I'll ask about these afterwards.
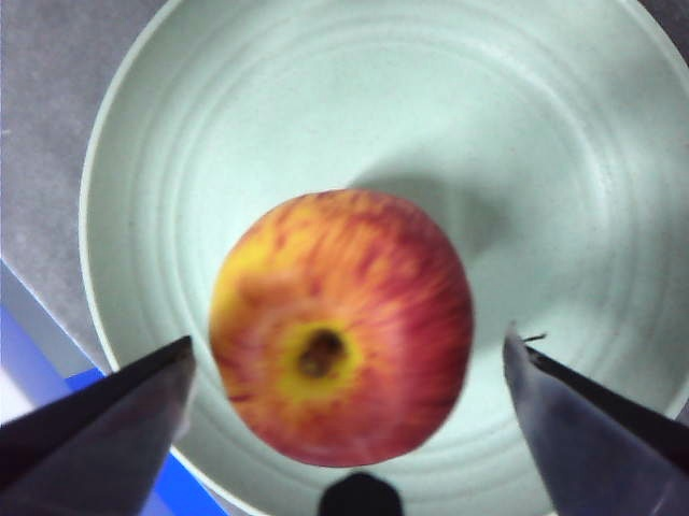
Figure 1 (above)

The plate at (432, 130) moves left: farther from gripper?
no

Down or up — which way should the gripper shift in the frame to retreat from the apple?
down

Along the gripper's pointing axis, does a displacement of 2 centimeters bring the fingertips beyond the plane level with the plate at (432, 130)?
no

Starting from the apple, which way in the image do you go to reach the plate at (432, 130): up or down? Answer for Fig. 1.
up

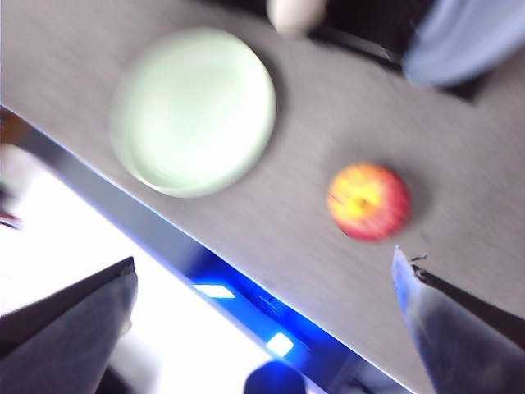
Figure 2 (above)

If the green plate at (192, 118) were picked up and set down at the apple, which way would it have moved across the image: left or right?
right

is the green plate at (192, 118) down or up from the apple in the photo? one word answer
up

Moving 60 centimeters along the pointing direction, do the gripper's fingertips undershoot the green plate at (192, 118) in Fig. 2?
no

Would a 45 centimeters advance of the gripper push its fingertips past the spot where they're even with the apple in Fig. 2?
yes

